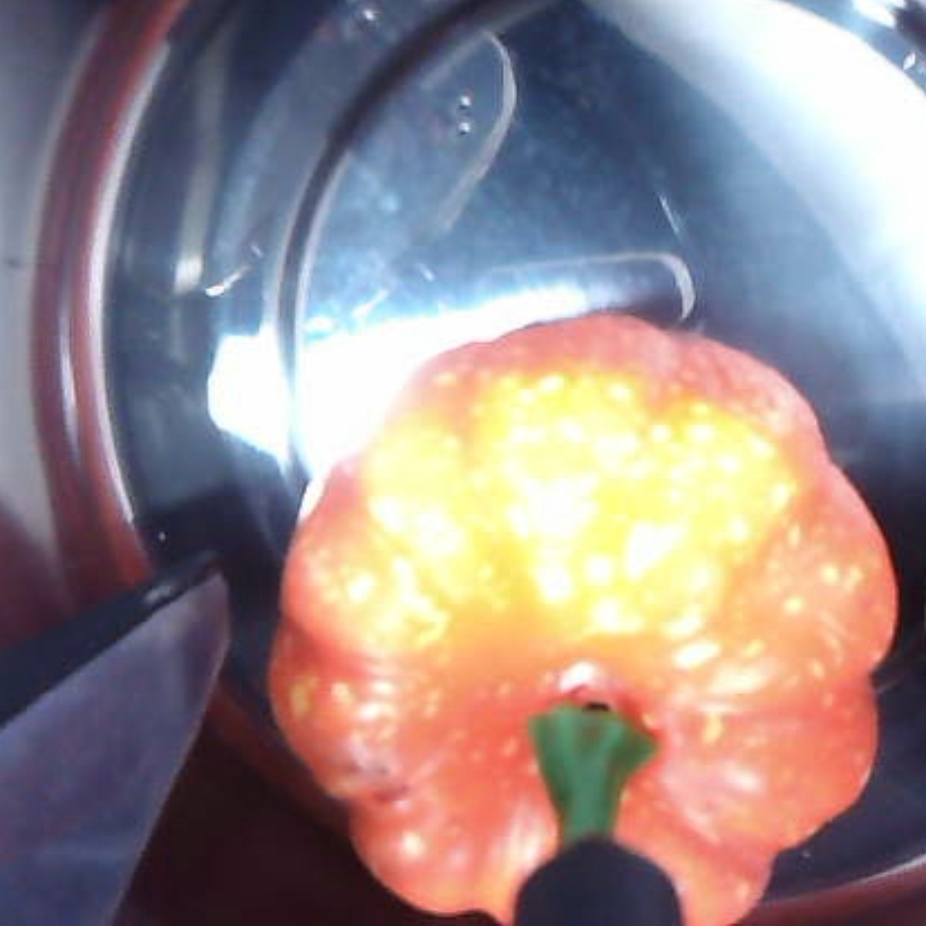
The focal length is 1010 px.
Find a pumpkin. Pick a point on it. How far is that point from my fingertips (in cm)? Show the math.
Where the fingertips would meet: at (580, 580), depth ≈ 13.4 cm
Pumpkin: at (587, 622), depth ≈ 10.0 cm
Forward = object depth - fingertip depth = 10.0 - 13.4 = -3.4 cm
Right of the fingertips ≈ 0.1 cm
Down from the fingertips ≈ -0.2 cm
Total distance = √(forward² + right² + down²) = √((-3.4)² + 0.1² + (-0.2)²) = 3.4 cm
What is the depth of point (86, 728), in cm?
8.6
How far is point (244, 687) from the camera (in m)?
0.115
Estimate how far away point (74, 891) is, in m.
0.085
